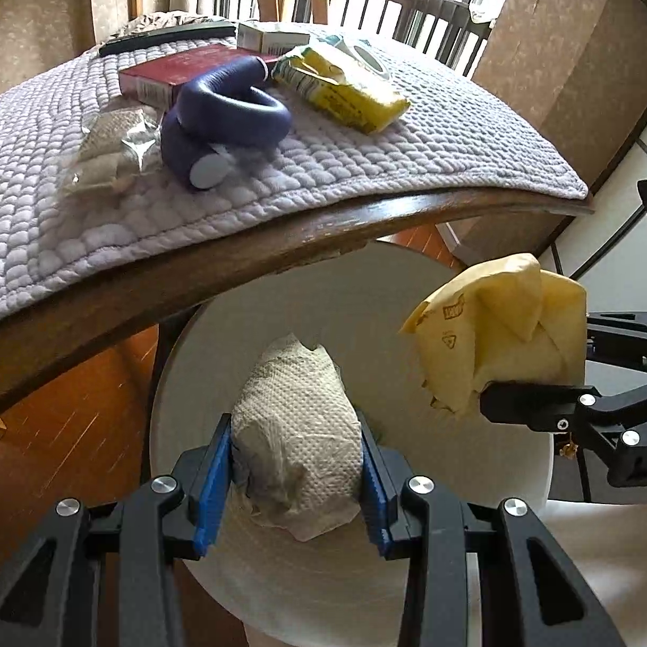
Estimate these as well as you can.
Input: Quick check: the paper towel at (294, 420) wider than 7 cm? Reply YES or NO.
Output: NO
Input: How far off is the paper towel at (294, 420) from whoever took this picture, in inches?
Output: Looks like 3.6 in.
